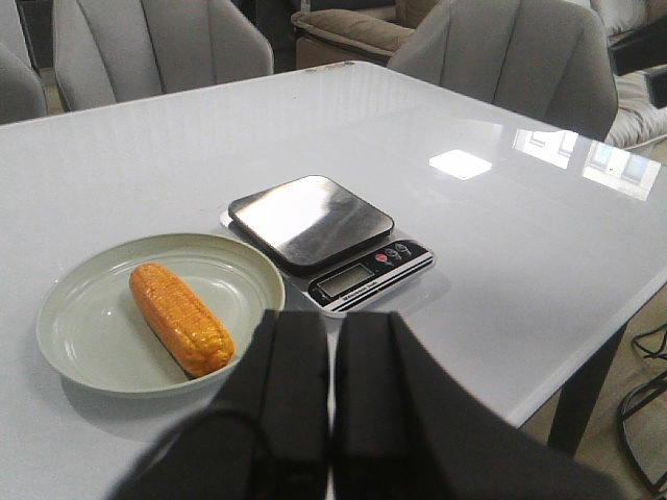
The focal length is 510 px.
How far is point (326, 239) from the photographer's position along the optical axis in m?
0.51

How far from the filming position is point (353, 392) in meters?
0.09

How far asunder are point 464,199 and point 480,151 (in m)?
0.16

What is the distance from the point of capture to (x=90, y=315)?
44.0 centimetres

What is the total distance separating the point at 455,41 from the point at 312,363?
1.17 m

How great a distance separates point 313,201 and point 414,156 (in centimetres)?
26.1

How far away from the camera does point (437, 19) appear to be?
1.13 metres

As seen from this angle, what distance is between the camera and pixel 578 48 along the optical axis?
1.03m

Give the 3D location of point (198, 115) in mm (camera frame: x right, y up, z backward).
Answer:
(-229, 189, -865)

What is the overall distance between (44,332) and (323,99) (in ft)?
2.22

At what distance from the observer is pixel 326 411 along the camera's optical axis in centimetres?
8.0

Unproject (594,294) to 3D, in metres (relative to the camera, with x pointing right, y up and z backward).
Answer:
(0.263, -0.068, -0.520)

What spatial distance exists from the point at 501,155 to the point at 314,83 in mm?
424

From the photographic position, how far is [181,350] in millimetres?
378

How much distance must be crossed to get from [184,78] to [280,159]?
625mm

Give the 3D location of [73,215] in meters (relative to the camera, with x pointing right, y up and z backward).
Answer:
(-0.300, 0.013, -0.591)

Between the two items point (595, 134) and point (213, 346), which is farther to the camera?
point (595, 134)

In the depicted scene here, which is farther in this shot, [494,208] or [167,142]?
[167,142]

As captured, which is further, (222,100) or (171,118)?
(222,100)

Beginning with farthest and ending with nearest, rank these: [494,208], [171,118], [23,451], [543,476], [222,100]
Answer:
[222,100]
[171,118]
[494,208]
[23,451]
[543,476]

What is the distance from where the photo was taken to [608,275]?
1.800ft

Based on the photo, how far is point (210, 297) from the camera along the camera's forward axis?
0.47 m

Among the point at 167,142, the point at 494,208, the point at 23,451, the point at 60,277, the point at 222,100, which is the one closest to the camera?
the point at 23,451
